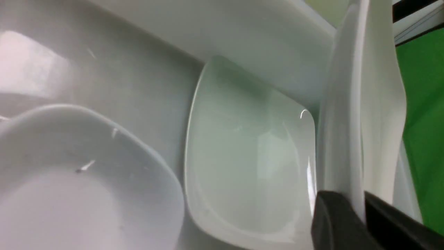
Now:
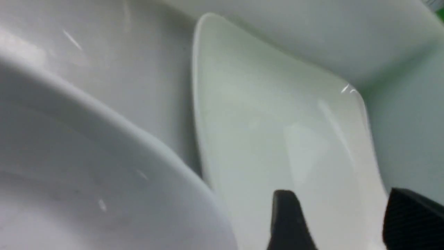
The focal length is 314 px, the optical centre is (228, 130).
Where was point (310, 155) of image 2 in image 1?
[267, 159]
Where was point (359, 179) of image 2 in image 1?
[304, 179]
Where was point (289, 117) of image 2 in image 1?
[254, 130]
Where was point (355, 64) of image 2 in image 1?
[311, 91]
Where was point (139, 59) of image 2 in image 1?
[148, 88]
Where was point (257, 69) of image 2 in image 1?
[232, 94]
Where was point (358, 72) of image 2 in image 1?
[315, 97]
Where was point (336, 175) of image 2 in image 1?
[285, 174]
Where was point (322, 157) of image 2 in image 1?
[276, 160]
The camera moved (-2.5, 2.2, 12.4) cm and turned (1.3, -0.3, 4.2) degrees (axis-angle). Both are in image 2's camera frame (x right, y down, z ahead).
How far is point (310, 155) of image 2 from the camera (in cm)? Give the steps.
Same point in image 1: (267, 159)
Lens distortion: small
Corrected for the turn = (267, 159) rotated by (-1.3, 0.3, -4.2) degrees = (271, 163)
Disparity in x = 271 − 310 = -39 px
Pixels from centre = 271 − 228 = 43 px
Depth = (focal length × move right − pixels from centre × move ahead) ÷ disparity = (314 × (-2.5) − 43 × 12.4) ÷ (-39) = (-785 − 533.2) ÷ (-39) = -1318.2 ÷ (-39) = 33.8 cm
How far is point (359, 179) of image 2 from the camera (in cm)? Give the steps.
Same point in image 1: (304, 179)
Lens distortion: small
Corrected for the turn = (304, 179) rotated by (-1.3, 0.3, -4.2) degrees = (310, 181)
Disparity in x = 310 − 359 = -49 px
Pixels from centre = 310 − 228 = 82 px
Depth = (focal length × move right − pixels from centre × move ahead) ÷ disparity = (314 × (-2.5) − 82 × 12.4) ÷ (-49) = (-785 − 1016.8) ÷ (-49) = -1801.8 ÷ (-49) = 36.8 cm
